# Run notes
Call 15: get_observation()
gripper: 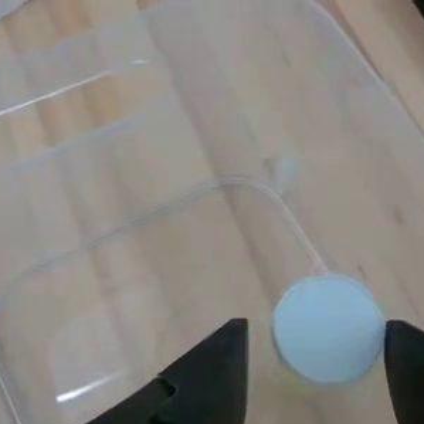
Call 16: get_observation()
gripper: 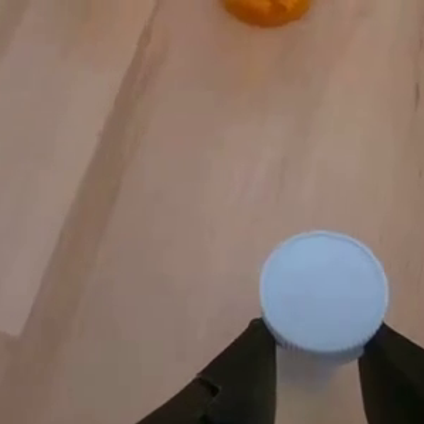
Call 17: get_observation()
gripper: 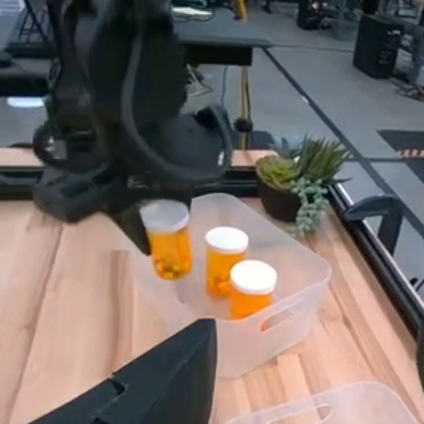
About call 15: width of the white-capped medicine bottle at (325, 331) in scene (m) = 0.025
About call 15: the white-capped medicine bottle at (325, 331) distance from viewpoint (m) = 0.106
